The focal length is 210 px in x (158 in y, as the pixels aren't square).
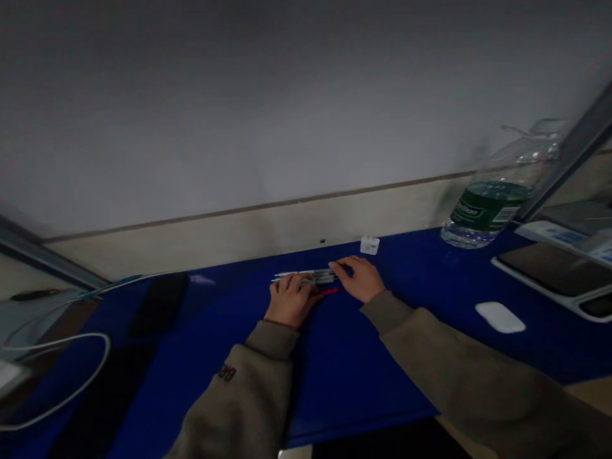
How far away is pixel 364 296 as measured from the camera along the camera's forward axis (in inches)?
13.41

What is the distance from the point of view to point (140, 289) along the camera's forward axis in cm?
51.1

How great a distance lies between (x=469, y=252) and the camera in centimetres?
52.7

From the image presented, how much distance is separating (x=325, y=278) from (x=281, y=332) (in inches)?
6.44

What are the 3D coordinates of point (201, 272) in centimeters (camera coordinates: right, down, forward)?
(-27.6, 14.9, 54.5)

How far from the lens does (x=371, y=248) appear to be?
1.608 feet

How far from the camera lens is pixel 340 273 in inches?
15.19

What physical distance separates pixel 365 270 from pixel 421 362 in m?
0.172

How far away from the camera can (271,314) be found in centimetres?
35.4

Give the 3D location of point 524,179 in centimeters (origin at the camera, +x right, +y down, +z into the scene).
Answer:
(37.6, -11.4, 35.9)

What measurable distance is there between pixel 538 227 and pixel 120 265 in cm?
102.9

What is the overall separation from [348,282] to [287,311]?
0.124m

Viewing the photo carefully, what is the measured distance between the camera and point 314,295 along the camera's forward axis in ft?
1.315

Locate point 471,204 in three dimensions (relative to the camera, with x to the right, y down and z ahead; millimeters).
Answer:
(352, -72, 444)

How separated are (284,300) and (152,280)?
39.5 cm

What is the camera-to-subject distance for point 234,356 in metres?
0.290

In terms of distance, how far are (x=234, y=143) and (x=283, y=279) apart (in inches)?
13.56

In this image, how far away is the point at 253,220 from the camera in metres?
0.471
